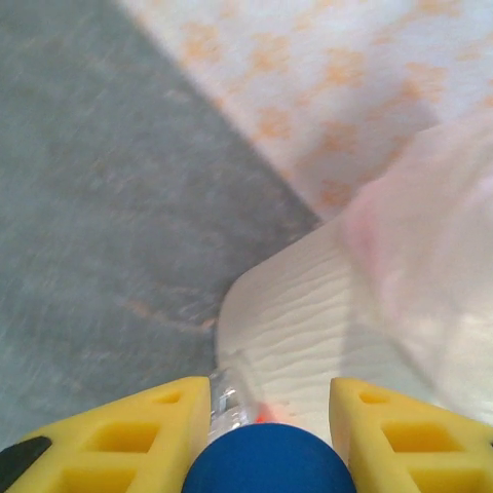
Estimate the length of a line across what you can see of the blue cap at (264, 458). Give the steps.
Actual span ≈ 2.1 cm
Edge pixels: (197, 458), (340, 458)
Span in pixels = 340 − 197 = 143 px
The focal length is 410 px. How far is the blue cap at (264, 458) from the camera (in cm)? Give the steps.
Distance from the camera = focal length × actual span / span in pixels = 410 × 2.1 / 143 = 6.0 cm
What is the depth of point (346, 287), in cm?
28.5
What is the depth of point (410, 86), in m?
0.487
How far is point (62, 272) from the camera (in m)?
0.331
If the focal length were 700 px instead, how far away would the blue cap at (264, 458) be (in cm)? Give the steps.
Distance from the camera = focal length × actual span / span in pixels = 700 × 2.1 / 143 = 10.3 cm
